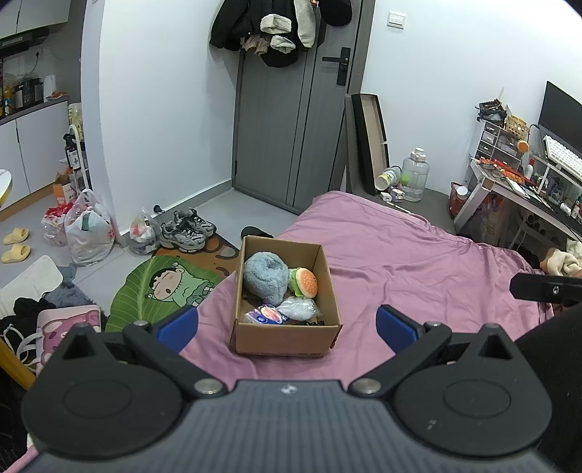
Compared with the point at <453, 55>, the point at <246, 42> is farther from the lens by 308 millimeters.
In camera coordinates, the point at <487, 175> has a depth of 716 millimeters.
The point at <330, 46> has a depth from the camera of 1139 millimeters.
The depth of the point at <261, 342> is 392 millimeters.
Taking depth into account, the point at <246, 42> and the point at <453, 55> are 1060 millimeters apart.
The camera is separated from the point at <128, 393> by 50 millimeters.
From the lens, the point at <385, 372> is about 65 millimeters away.
